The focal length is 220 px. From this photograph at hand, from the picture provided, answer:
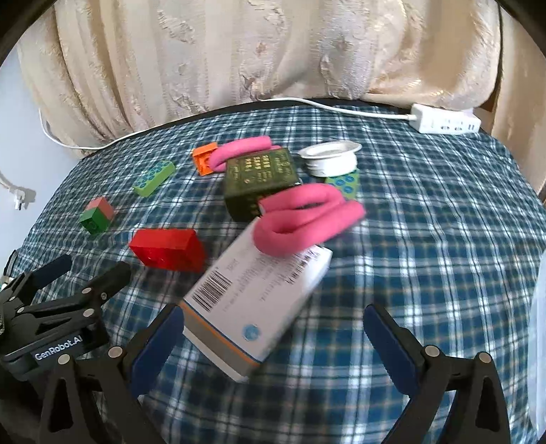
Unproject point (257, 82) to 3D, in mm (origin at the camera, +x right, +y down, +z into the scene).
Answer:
(-31, -278, 369)

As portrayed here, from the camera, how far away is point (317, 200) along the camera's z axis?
159 mm

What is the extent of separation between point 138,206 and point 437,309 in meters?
0.331

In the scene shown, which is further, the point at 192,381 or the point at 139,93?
the point at 139,93

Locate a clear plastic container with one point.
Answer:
[544,332]

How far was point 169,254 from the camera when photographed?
0.505ft

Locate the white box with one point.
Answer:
(259, 293)

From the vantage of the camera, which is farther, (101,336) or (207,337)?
(207,337)

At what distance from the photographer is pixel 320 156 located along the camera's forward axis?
18.5 cm

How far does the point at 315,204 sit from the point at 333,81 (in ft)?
0.970

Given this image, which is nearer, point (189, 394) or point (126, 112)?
point (189, 394)

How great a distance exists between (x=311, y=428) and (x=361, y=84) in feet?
1.446

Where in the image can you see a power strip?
(447, 123)

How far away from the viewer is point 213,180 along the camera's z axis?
0.812 ft

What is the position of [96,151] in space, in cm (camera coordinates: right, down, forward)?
(-54.7, -23.6, 49.1)

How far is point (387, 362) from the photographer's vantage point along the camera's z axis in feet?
0.226

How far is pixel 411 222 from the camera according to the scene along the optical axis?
0.552 ft

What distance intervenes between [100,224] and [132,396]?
10.40 inches

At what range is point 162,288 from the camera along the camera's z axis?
6.31 inches

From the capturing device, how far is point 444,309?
0.113m

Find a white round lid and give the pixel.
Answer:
[329,153]

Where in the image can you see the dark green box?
(259, 181)
